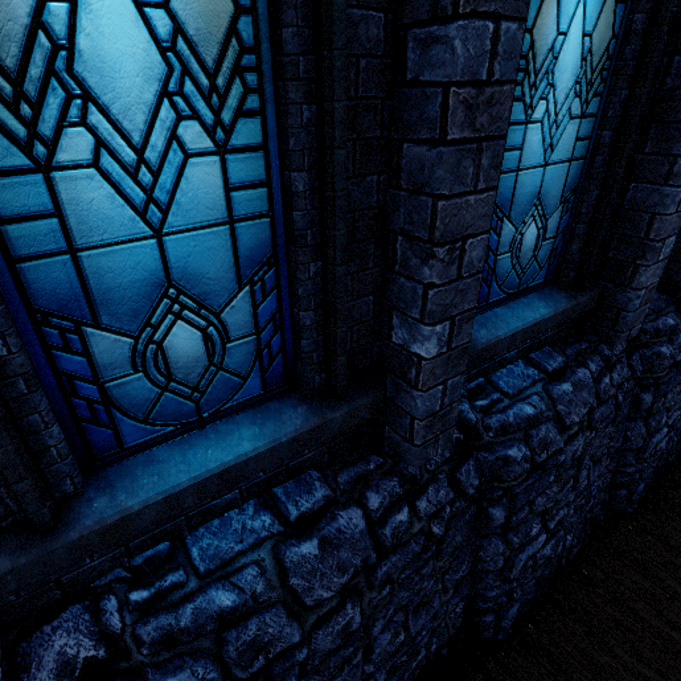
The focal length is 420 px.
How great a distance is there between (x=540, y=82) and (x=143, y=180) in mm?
2759

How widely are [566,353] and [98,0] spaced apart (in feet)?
15.5

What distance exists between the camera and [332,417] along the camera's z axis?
2.75 metres

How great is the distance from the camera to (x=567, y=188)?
3.78m

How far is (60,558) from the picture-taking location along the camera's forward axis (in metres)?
1.95

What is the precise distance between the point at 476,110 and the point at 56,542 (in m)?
2.87

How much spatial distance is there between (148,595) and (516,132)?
380cm

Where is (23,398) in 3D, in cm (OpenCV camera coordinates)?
(-136, 25, 173)

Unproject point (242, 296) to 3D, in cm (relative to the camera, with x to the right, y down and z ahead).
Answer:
(-54, -23, 227)

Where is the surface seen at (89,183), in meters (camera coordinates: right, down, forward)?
(-1.01, -0.63, 1.65)

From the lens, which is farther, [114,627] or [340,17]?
[114,627]

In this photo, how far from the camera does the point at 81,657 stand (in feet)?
7.10

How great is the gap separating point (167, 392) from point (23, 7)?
1.62 meters

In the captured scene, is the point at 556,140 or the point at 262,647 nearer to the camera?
the point at 262,647

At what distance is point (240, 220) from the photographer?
210 centimetres

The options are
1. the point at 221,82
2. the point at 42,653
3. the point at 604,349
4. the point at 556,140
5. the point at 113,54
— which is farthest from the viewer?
the point at 604,349

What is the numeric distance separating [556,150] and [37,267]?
142 inches

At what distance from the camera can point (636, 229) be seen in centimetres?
423

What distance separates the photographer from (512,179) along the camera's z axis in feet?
10.7

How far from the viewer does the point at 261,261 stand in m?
2.26

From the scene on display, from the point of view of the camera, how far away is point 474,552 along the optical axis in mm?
4206

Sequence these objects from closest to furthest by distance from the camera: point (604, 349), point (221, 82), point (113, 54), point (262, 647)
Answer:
1. point (113, 54)
2. point (221, 82)
3. point (262, 647)
4. point (604, 349)

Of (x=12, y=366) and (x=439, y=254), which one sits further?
(x=439, y=254)
